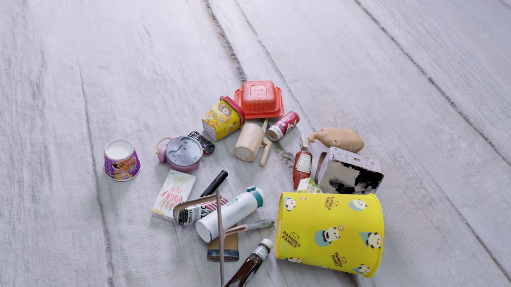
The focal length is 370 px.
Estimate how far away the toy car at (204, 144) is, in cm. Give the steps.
Endpoints: (192, 131), (212, 153)
Actual span ~ 9.9 cm
Apparent span = sqrt((212 - 192)**2 + (153 - 131)**2) = 30 px
Depth = focal length * actual span / apparent span = 370 * 9.9 / 30 = 122.1 cm
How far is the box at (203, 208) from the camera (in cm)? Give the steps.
Endpoints: (173, 216), (227, 201)
Actual span ~ 16.6 cm
Apparent span = sqrt((227 - 173)**2 + (216 - 201)**2) = 56 px
Depth = focal length * actual span / apparent span = 370 * 16.6 / 56 = 109.7 cm
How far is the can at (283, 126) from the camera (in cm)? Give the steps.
Endpoints: (268, 137), (297, 114)
Actual span ~ 13.4 cm
Apparent span = sqrt((297 - 268)**2 + (137 - 114)**2) = 37 px
Depth = focal length * actual span / apparent span = 370 * 13.4 / 37 = 134.0 cm
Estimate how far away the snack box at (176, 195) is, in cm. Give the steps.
Endpoints: (184, 173), (163, 218)
Actual span ~ 15.2 cm
Apparent span = sqrt((184 - 163)**2 + (218 - 173)**2) = 50 px
Depth = focal length * actual span / apparent span = 370 * 15.2 / 50 = 112.5 cm
